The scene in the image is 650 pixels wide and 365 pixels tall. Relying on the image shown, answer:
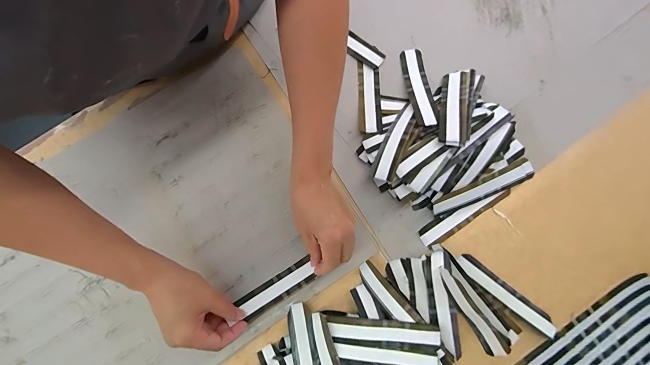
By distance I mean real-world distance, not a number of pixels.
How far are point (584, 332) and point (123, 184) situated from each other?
2.078 feet

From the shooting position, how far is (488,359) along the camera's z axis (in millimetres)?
401

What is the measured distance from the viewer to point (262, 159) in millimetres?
463

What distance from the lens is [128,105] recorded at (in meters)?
0.476

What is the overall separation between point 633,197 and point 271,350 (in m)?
0.519

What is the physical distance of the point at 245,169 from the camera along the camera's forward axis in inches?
18.07

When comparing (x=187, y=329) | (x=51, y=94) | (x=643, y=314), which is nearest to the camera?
(x=51, y=94)

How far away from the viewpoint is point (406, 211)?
446 mm

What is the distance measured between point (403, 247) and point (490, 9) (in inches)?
15.22

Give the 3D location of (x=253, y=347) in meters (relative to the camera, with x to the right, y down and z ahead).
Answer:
(-0.092, 0.213, 0.418)

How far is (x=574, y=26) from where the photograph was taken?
0.488 m

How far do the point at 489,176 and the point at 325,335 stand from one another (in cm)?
29.1

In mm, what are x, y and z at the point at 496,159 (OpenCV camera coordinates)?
(224, -30, 424)

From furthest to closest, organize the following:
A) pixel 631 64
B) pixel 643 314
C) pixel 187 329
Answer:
pixel 631 64, pixel 643 314, pixel 187 329

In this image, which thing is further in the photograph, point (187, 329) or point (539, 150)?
point (539, 150)

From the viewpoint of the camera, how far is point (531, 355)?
400mm

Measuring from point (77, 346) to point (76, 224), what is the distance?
214 mm

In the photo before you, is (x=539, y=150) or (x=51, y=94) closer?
(x=51, y=94)

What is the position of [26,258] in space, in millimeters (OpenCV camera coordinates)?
(-398, 102, 434)

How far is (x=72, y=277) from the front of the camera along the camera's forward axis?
0.430 meters

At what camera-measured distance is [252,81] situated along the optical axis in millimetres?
479

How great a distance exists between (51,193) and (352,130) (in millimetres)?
350
